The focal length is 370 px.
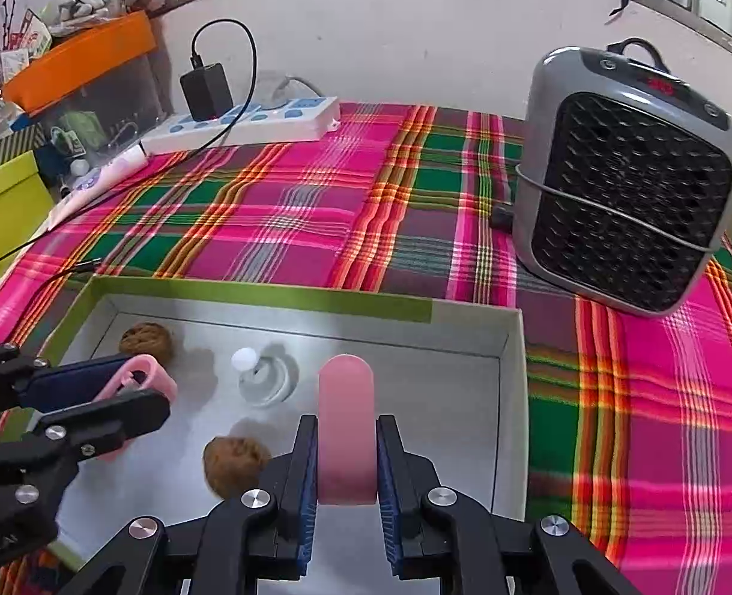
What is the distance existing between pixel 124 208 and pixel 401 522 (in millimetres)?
376

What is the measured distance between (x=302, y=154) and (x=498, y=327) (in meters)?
0.26

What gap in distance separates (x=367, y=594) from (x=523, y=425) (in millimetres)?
84

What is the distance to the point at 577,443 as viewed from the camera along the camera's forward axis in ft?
0.45

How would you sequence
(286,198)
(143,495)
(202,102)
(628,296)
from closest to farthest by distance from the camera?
(143,495) → (628,296) → (286,198) → (202,102)

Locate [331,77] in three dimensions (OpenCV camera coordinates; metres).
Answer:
(-0.043, -0.316, 0.458)

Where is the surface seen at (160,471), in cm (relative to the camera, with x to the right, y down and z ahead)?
(-9.6, 7.9, 13.8)

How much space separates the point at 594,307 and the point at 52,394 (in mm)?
271

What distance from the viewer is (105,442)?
9.6cm

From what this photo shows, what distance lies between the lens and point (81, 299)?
0.578 feet

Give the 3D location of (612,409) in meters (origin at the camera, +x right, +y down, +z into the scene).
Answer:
(0.120, 0.050, 0.143)

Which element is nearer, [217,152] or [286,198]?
[286,198]

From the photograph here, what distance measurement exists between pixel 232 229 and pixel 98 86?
401 millimetres

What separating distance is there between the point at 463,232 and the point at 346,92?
14.02 inches

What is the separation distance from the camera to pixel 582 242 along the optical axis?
160 millimetres

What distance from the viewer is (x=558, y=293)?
191 millimetres

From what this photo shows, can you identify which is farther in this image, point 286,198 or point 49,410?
point 286,198

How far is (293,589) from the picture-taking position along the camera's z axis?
0.10 metres

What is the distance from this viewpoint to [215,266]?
0.749 ft

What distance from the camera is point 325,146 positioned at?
337mm

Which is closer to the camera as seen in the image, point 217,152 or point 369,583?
point 369,583

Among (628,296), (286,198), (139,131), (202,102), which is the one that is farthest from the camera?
(139,131)

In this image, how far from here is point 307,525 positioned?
71 millimetres
